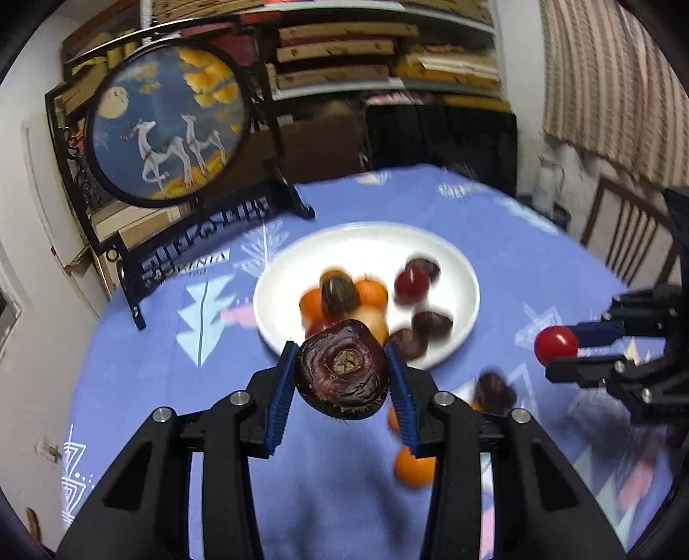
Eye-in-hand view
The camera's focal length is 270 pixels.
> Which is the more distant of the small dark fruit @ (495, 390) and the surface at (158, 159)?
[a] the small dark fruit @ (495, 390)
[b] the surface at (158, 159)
[b] the surface at (158, 159)
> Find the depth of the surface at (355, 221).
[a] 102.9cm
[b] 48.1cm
[b] 48.1cm
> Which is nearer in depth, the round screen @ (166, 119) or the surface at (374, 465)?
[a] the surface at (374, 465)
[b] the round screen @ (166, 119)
[a] the surface at (374, 465)
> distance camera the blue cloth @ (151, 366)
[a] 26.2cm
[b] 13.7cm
[a] 26.2cm
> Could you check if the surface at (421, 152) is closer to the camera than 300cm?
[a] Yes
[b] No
[a] Yes
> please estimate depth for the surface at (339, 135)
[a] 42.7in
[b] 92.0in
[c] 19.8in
[a] 42.7in
